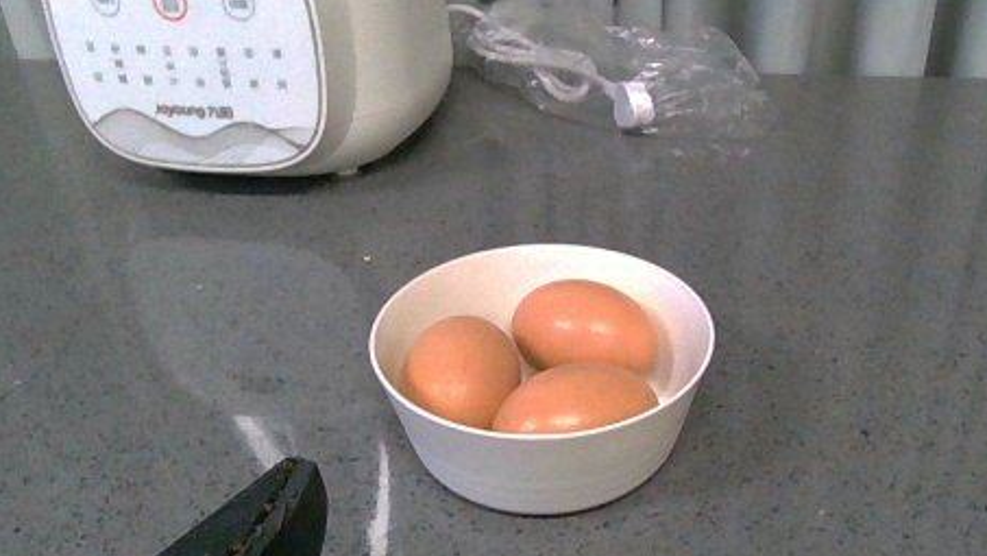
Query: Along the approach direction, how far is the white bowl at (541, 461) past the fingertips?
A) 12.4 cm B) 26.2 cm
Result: A
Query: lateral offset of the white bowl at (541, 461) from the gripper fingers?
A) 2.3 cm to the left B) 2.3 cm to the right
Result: A
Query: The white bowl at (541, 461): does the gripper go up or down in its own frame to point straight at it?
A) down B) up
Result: A
